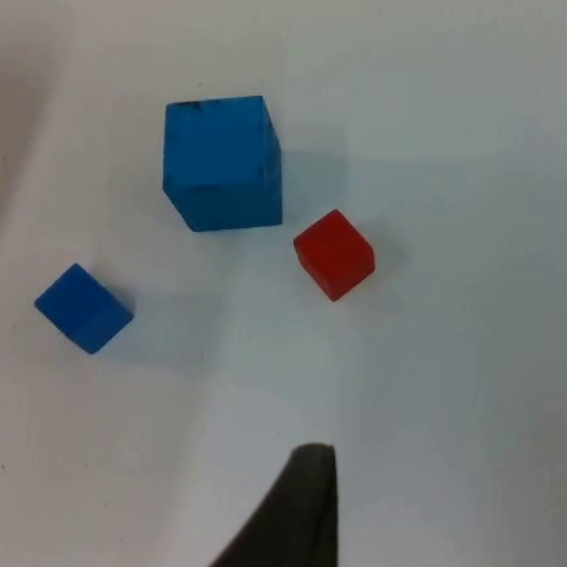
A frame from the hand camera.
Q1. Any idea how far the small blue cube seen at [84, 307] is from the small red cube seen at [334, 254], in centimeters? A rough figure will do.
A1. 12 cm.

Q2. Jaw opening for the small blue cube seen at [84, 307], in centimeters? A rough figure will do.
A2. 4 cm.

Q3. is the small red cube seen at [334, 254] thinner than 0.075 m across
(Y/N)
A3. Y.

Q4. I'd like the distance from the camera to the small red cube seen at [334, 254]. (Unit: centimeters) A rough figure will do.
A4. 36 cm.

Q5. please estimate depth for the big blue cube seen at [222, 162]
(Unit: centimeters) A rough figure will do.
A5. 36 cm.

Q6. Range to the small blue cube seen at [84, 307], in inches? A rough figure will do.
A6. 14 in.

